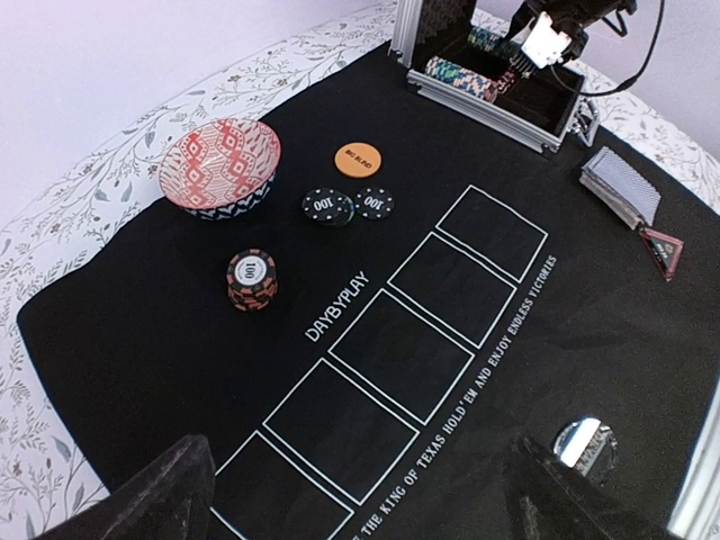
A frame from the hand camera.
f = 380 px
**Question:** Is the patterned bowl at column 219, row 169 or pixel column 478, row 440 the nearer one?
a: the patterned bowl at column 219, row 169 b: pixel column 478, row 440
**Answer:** b

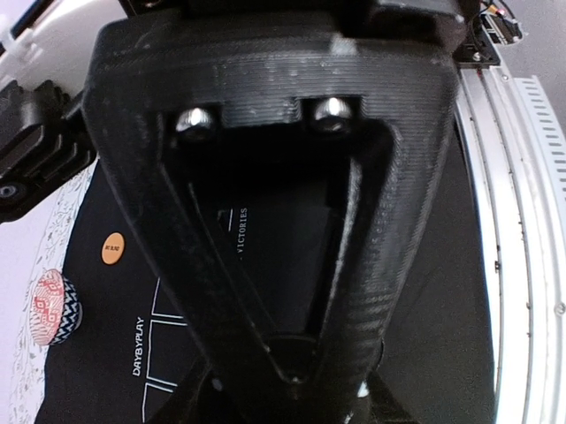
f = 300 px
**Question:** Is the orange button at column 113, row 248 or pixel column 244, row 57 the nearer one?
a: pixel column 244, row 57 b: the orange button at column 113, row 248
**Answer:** a

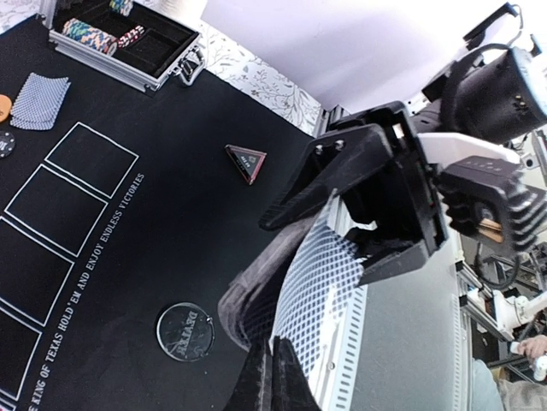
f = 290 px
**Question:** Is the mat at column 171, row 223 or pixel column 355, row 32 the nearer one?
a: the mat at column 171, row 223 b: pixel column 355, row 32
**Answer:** a

